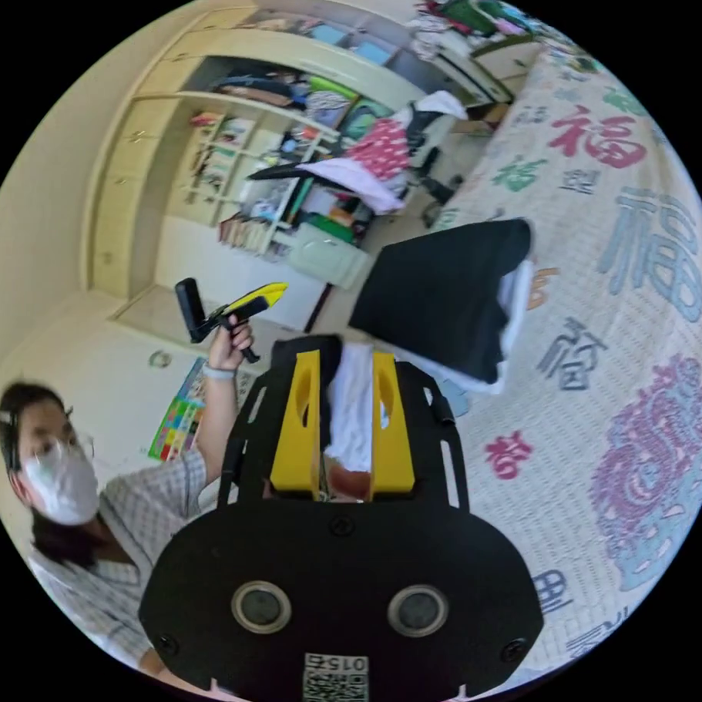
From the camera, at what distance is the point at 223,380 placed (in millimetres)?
378

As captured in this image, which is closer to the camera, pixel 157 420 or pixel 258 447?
pixel 258 447

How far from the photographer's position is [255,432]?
2.82 inches

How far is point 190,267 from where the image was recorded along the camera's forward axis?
1931 mm

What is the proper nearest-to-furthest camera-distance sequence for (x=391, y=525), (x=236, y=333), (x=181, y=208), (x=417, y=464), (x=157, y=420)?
1. (x=391, y=525)
2. (x=417, y=464)
3. (x=236, y=333)
4. (x=157, y=420)
5. (x=181, y=208)

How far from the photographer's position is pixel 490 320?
0.580ft

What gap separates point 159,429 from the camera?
0.97 metres

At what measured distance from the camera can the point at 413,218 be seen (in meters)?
1.23

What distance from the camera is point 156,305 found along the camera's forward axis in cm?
169.2

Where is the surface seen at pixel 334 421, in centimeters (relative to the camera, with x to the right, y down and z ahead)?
(-2.0, 8.2, 24.6)

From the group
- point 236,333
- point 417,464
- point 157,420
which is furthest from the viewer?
point 157,420

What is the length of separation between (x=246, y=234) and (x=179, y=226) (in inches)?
41.94

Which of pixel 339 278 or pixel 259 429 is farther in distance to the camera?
pixel 339 278

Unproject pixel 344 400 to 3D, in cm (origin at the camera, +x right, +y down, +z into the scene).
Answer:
(-0.7, 5.6, 24.4)

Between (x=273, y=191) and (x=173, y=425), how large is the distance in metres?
1.90

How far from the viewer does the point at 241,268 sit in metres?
2.06

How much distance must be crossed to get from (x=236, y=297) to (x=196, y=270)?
563 millimetres

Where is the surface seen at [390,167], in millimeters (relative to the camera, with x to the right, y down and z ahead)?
(127, -574, 533)

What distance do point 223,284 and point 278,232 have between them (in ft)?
3.40

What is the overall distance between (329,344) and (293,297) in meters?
2.36

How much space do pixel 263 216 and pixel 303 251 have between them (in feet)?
1.60

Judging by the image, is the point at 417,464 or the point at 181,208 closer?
the point at 417,464

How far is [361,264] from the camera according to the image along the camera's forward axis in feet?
5.93
